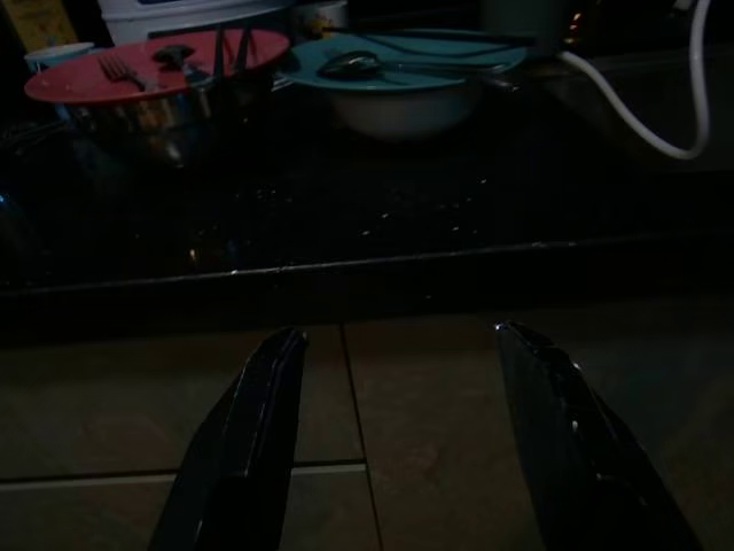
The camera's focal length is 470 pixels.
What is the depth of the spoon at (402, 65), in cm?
41.1
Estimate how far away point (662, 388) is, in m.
0.378
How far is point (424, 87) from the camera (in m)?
0.328
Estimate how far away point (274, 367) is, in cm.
8.6
